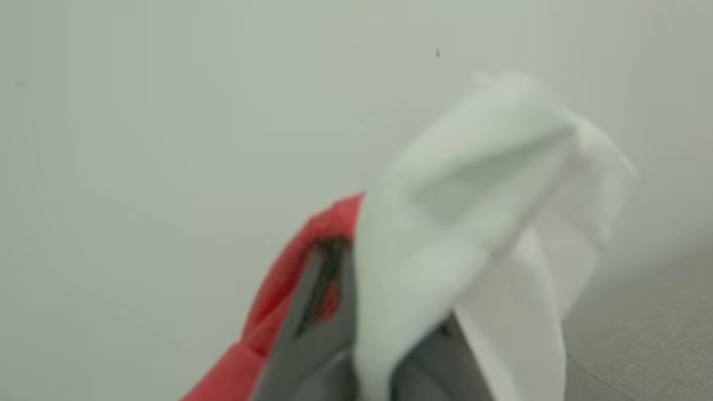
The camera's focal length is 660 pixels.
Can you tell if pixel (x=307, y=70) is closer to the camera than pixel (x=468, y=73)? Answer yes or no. yes
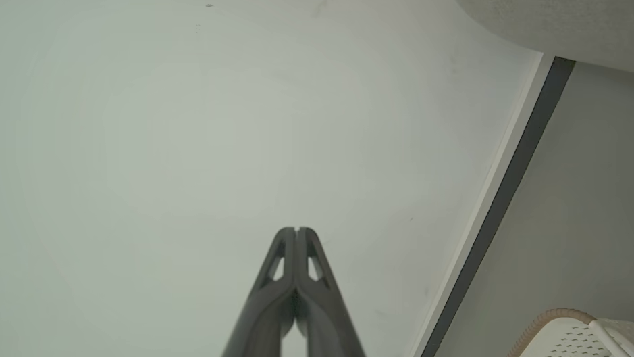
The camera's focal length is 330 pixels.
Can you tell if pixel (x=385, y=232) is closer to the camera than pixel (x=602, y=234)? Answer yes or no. no
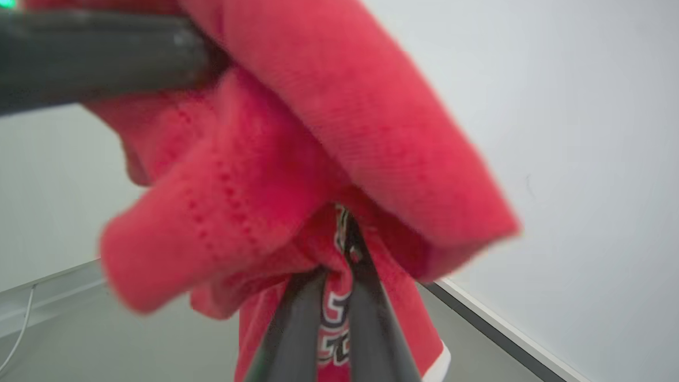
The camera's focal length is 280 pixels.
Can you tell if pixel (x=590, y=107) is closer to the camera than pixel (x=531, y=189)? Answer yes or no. yes
